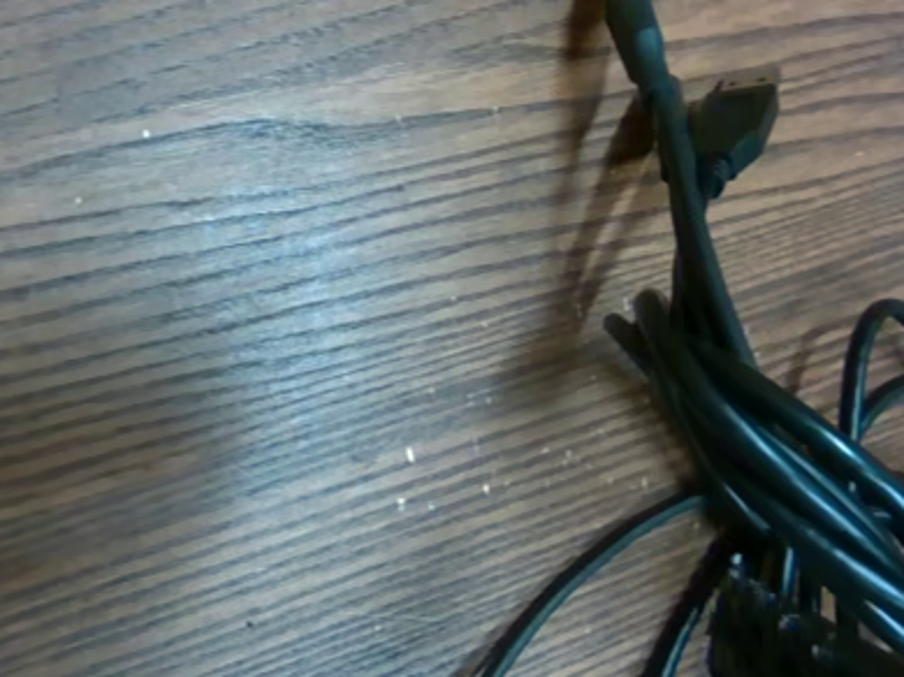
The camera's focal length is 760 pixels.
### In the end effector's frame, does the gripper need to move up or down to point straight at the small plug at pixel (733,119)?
Up.

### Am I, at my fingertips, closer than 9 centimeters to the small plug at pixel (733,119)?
No.

